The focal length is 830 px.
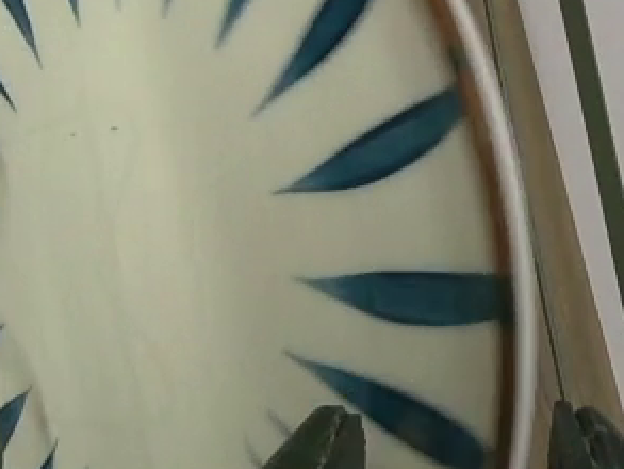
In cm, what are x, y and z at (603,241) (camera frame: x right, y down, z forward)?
(16.7, 0.5, 46.1)

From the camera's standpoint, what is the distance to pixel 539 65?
1.532ft

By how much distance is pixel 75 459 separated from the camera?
0.661ft

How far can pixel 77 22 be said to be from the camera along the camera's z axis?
178mm

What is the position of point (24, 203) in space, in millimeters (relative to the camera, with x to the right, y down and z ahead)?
(-65, -8, 203)

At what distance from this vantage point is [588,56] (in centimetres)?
30.9

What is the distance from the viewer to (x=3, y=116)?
7.97 inches

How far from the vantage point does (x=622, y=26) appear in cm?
42.0

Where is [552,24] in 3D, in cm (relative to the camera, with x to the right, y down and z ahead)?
(13.7, -12.0, 45.5)

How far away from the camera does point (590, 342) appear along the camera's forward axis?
1.539 ft

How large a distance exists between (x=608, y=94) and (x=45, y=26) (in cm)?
33.5

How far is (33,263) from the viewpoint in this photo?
0.667ft

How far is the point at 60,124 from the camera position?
18.9 centimetres

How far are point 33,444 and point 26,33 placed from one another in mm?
95
